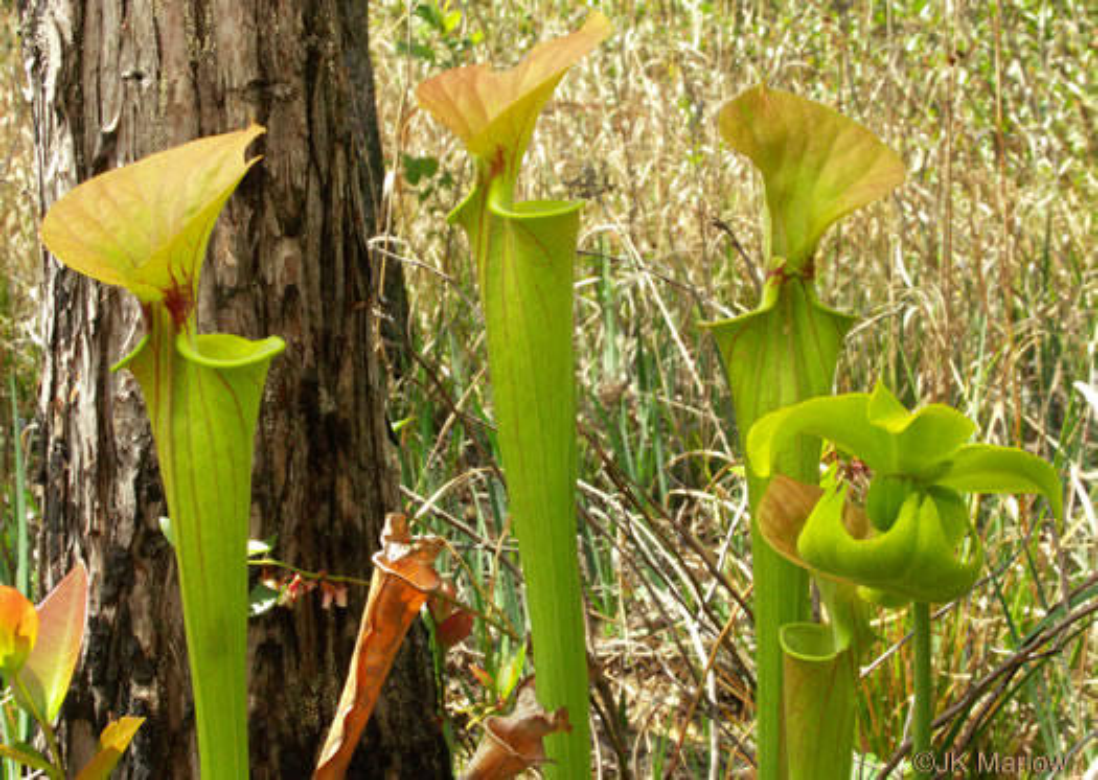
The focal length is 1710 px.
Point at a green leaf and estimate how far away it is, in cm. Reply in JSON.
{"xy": [540, 433], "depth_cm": 71.1}
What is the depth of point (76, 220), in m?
0.641
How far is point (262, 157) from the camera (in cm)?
86.7
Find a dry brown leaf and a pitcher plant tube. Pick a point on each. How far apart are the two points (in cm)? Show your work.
Dry brown leaf: pixel (379, 636), depth ~ 78.6 cm
Pitcher plant tube: pixel (187, 396), depth ~ 67.2 cm
Offset across the image ~ 12.8 cm
Depth offset = 78.6 - 67.2 = 11.4 cm
Total distance = sqrt(offset across the image**2 + depth offset**2) = sqrt(12.8**2 + 11.4**2) = 17.1 cm
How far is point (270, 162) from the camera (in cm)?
88.2
